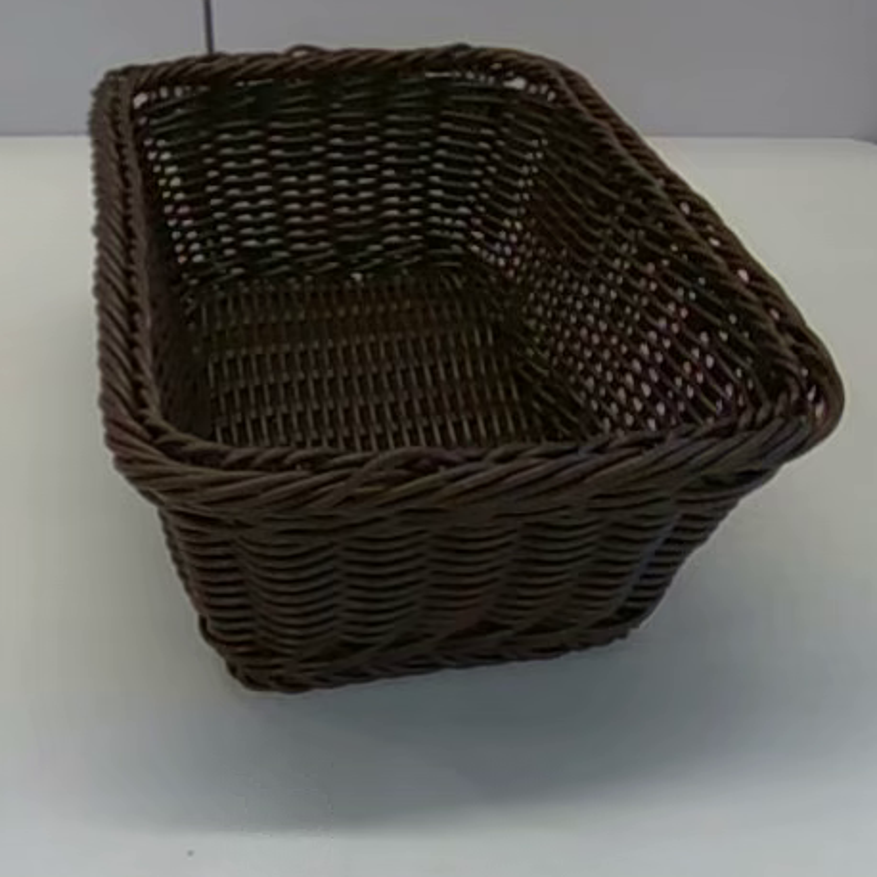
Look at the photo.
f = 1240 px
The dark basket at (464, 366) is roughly 7.5 inches across.
